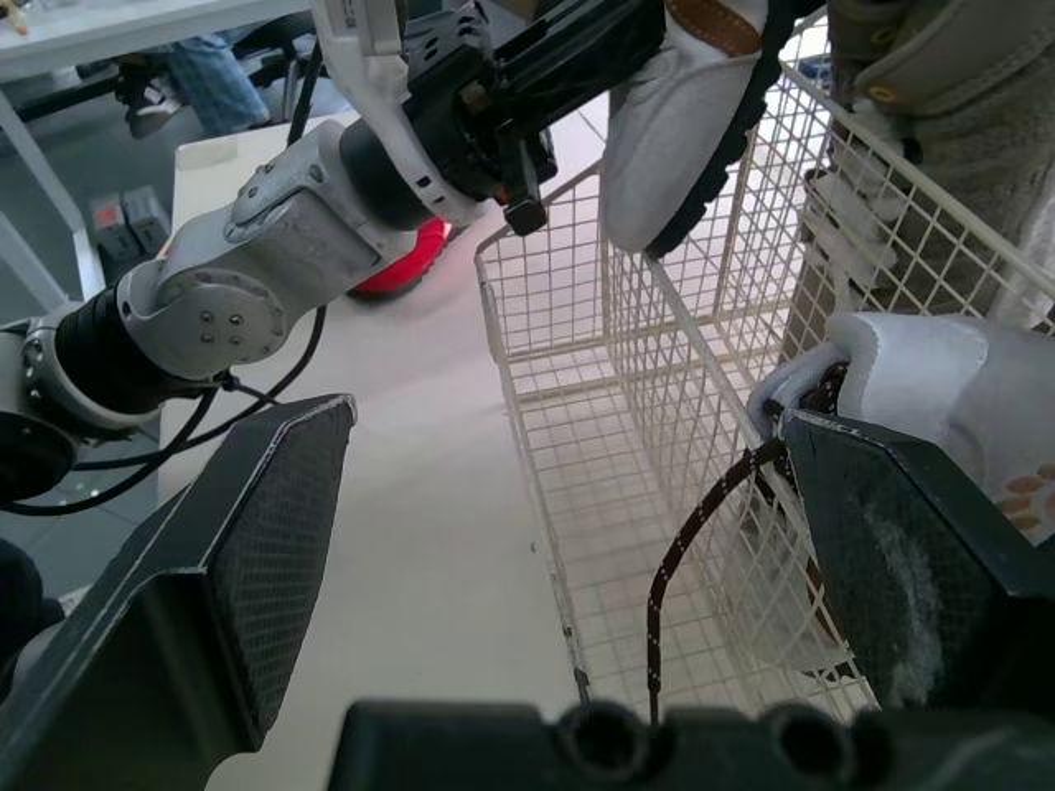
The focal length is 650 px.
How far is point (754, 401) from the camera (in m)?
0.184
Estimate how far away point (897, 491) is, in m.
0.072
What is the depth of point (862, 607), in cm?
7.8
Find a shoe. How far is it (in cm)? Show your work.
Position in the image: (686, 111)
Endpoints: (632, 80), (746, 139)
Span in the image = √((746 - 632)² + (139 - 80)²) = 128 px
True span ≈ 3.9 cm
Distance = focal length × true span / span in the image = 650 × 3.9 / 128 = 19.8 cm
